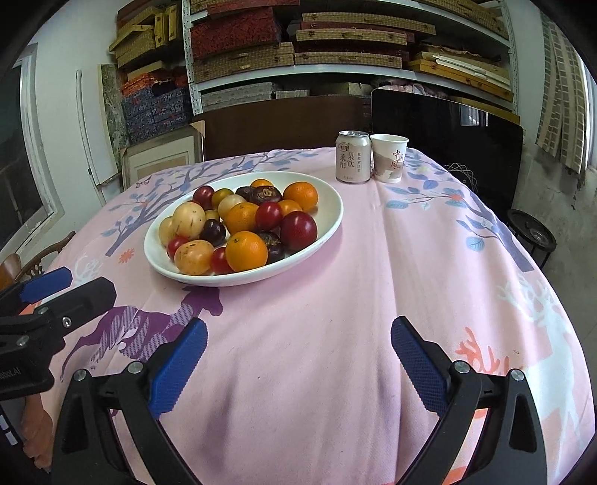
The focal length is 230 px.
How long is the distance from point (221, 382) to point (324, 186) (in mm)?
272

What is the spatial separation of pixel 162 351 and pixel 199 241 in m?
0.161

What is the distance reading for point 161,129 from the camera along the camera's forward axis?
109.5 centimetres

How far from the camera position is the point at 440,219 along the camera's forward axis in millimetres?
271

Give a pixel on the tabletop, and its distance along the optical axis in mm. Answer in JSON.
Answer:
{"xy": [335, 335], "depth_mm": 173}

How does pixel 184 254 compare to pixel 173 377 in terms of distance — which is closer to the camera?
pixel 173 377

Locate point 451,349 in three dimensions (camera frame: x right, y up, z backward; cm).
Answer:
(11.8, -7.4, -13.9)

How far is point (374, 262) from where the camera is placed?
0.233 meters

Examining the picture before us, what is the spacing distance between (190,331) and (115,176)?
5.322ft

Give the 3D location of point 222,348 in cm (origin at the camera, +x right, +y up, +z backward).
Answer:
(-6.3, -7.7, -17.0)

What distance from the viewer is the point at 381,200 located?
33.7cm

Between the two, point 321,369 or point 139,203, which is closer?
point 321,369

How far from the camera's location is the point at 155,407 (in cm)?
5.4

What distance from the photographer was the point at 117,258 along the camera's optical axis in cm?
27.4

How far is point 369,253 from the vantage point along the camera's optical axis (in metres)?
0.244

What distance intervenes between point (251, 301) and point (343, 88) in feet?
3.861

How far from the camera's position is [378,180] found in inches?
15.80

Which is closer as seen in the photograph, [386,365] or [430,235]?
[386,365]
